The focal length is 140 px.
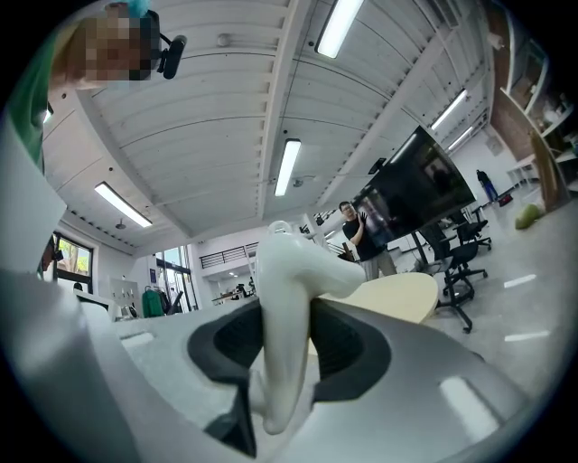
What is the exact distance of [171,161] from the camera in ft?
4.414

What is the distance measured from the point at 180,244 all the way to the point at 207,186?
1.952 metres

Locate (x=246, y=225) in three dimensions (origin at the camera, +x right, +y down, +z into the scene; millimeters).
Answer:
(-1201, -153, 3582)

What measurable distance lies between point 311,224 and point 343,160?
1.976m

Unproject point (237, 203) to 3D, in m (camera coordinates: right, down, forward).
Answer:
(-1.156, -0.624, 2.854)

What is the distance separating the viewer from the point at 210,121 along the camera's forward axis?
117.0 cm

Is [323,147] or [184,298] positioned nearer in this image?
[323,147]

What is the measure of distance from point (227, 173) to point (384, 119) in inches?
112.27

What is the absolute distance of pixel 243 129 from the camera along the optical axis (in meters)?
1.445

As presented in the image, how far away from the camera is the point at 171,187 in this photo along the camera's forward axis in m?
1.712

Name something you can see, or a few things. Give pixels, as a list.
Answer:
- soap dish (286, 272)

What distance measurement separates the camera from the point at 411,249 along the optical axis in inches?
158.29

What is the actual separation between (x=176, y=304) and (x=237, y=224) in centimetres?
262.2

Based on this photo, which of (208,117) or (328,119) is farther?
(328,119)

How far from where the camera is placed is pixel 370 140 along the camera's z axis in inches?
81.55

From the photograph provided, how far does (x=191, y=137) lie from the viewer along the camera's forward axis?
1.231 meters

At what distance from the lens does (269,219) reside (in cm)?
379.9
